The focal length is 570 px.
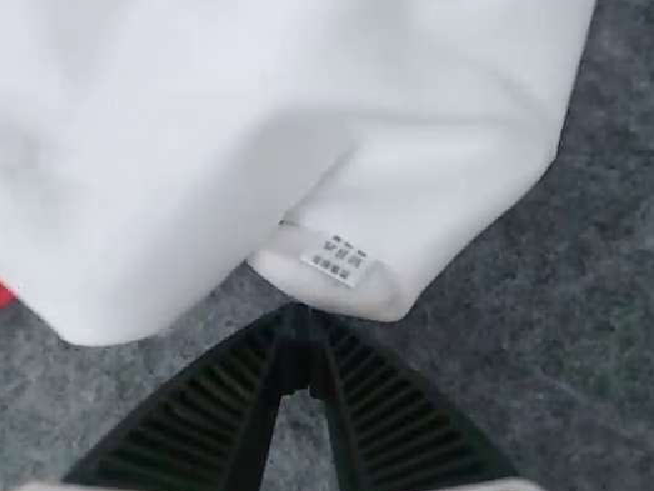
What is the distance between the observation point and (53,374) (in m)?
0.15

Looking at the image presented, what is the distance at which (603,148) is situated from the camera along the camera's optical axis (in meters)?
0.13

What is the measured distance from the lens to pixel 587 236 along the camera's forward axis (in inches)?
5.08

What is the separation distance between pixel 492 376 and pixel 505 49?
7.3cm

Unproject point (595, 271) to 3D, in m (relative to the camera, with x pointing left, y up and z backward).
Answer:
(-0.062, -0.006, -0.130)

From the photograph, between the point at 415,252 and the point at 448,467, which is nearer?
the point at 448,467

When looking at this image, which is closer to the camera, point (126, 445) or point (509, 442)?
point (126, 445)

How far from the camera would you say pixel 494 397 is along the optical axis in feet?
0.44

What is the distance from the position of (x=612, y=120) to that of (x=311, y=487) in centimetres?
11.0

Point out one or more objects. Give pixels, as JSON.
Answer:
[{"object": "small tag", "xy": [340, 257]}]

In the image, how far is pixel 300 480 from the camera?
0.449 ft

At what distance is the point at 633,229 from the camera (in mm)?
129

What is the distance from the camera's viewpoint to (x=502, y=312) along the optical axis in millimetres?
134

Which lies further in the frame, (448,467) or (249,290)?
(249,290)

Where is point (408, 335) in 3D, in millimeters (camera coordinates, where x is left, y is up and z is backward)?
(-19, -21, -135)

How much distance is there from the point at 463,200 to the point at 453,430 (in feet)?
0.16

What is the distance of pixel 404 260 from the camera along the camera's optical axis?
0.12 metres

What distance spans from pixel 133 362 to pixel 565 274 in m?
0.11
